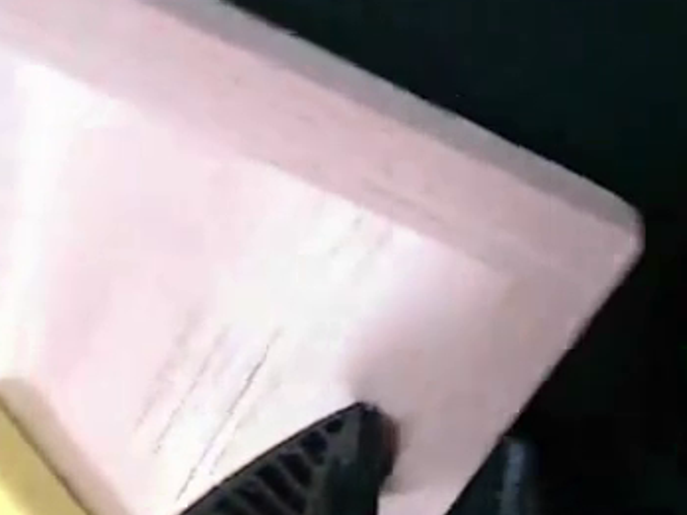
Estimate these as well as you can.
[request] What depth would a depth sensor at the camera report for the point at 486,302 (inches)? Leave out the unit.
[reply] 4.5
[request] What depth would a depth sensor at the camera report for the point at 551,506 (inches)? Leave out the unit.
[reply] 4.0
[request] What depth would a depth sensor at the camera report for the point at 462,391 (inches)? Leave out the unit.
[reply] 4.8
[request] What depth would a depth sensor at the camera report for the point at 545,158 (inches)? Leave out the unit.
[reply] 4.1
